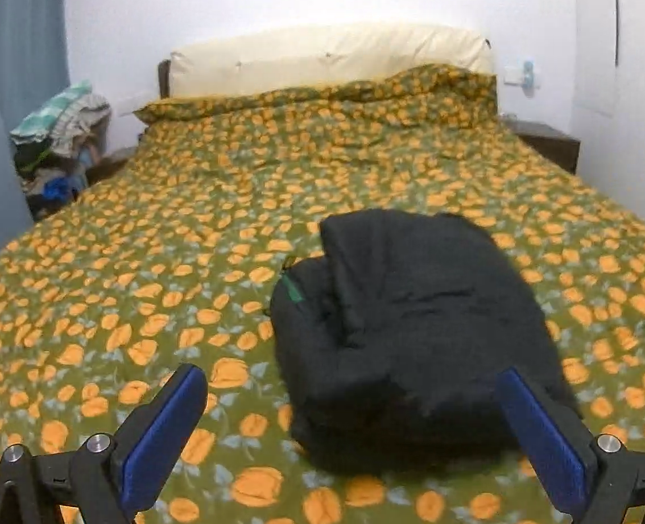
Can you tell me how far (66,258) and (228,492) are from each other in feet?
2.380

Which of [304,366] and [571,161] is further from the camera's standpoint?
[571,161]

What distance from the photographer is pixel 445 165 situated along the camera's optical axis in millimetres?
977

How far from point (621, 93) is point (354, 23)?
1.395m

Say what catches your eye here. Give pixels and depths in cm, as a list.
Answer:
- olive-green bedspread [182,244]: 68.8 cm
- black puffer jacket [410,322]: 28.6 cm

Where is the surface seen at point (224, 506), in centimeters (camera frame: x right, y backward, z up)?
(-9.5, -25.4, -22.1)

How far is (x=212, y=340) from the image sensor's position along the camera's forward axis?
444mm

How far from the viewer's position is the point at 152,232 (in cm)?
75.8

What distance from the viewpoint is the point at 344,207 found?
788 mm

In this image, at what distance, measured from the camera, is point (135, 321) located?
485 mm

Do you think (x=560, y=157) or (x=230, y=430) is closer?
(x=230, y=430)

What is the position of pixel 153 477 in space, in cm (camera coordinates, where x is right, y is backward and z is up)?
(-4.6, -7.1, -5.6)

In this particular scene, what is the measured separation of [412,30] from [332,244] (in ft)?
5.046

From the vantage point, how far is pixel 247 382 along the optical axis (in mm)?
384

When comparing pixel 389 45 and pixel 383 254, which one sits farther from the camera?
pixel 389 45

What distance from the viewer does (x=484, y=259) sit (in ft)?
1.249

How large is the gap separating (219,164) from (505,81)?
5.127ft

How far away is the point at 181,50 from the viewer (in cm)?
147.2
